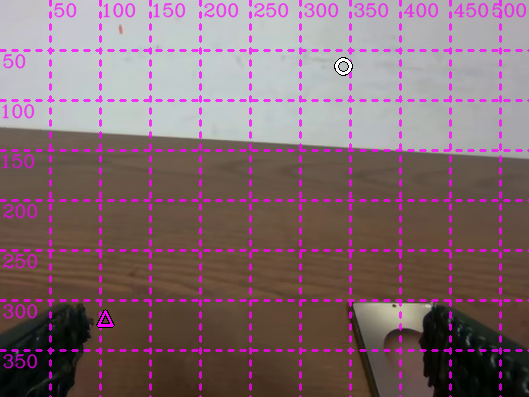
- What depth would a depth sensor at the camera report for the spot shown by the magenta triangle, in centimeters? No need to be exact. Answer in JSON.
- {"value_cm": 29}
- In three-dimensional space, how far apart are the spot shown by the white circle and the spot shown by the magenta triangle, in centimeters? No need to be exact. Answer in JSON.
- {"value_cm": 47}
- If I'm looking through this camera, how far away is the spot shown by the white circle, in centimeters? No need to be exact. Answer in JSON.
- {"value_cm": 55}
